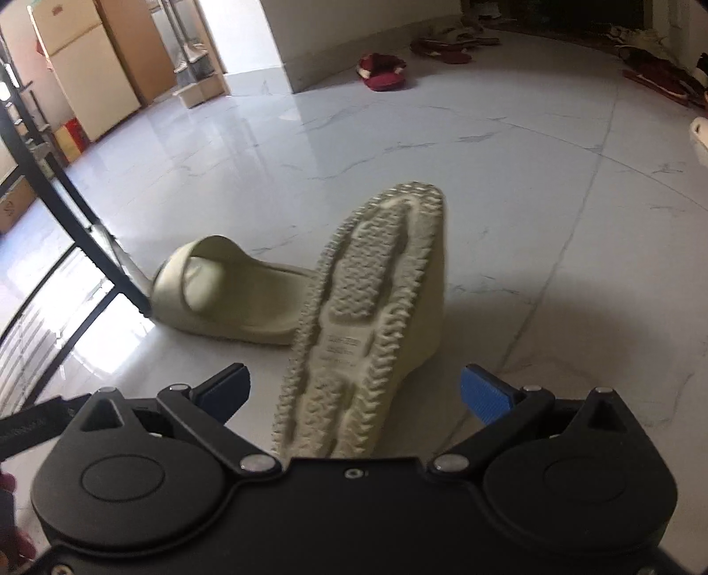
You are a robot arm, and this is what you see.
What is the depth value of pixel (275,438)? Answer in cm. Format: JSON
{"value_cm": 22.8}
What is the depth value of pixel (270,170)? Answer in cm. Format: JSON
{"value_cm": 50.8}
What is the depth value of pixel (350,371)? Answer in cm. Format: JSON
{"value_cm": 21.0}
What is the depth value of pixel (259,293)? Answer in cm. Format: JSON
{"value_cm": 31.8}
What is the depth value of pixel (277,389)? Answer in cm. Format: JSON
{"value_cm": 26.8}
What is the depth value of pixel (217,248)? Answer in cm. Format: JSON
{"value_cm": 32.9}
